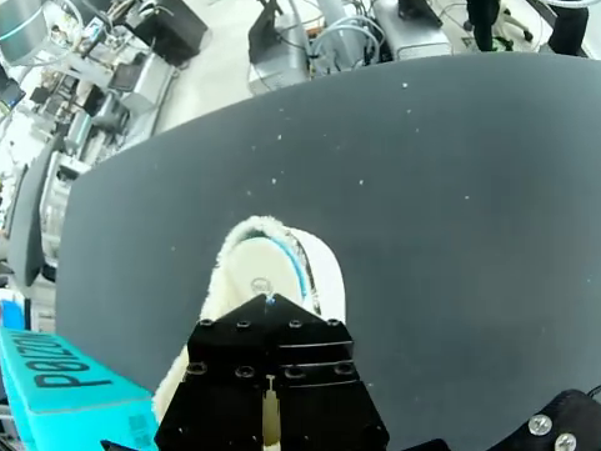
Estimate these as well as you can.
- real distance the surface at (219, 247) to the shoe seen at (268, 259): 100 millimeters
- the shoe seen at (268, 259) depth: 146 millimeters
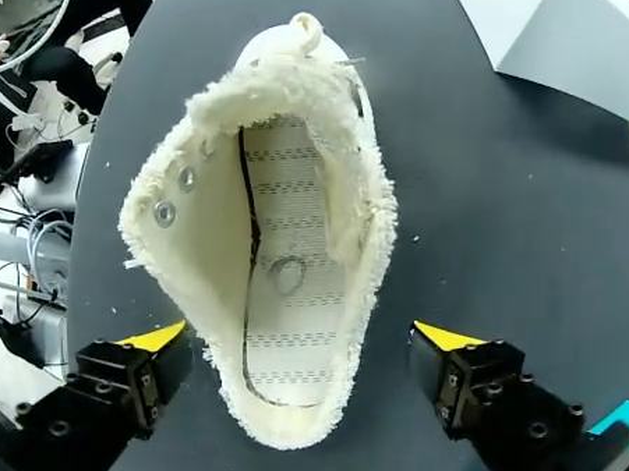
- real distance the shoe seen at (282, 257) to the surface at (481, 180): 158 millimeters
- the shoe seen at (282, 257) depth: 179 millimeters
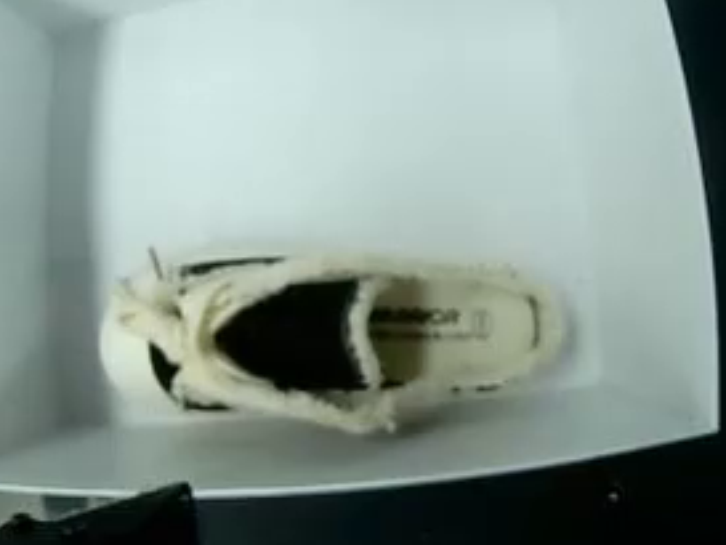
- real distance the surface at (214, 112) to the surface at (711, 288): 306 millimeters
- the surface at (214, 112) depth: 352 millimeters
